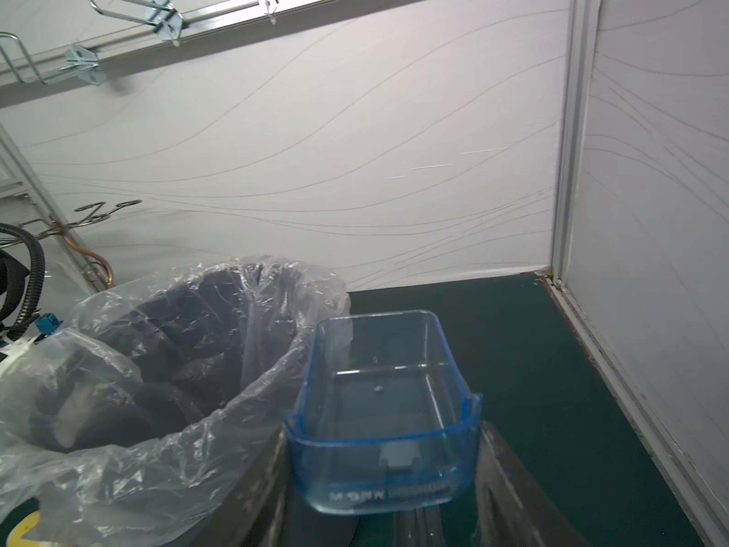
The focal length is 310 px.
Give me the range from the camera to the surface at 540,424.

43 centimeters.

What is the Euclidean distance between the surface at 563,434 and the surface at 624,68?

49 centimeters.

What distance is there between the surface at 540,424 and the surface at 409,48?

62 centimeters.

From the camera, how far is the surface at 601,283?

54 centimeters.

